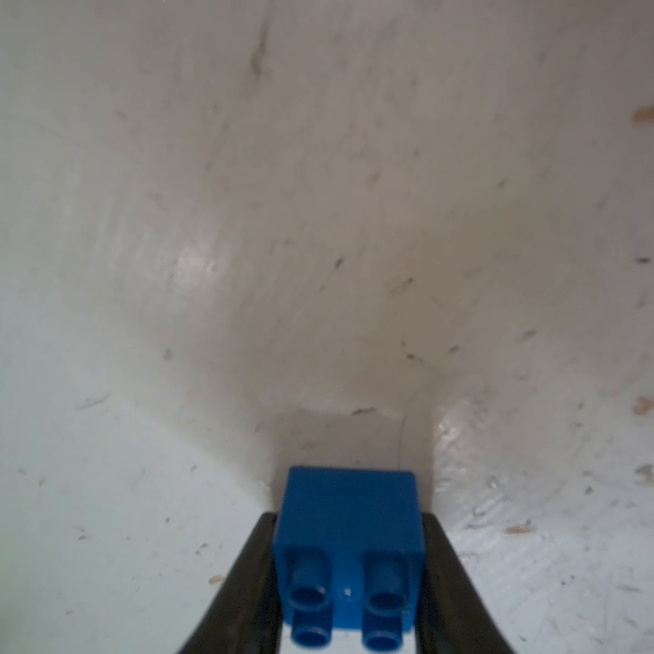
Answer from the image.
Q: Depth reading at the blue brick?
A: About 3.0 inches.
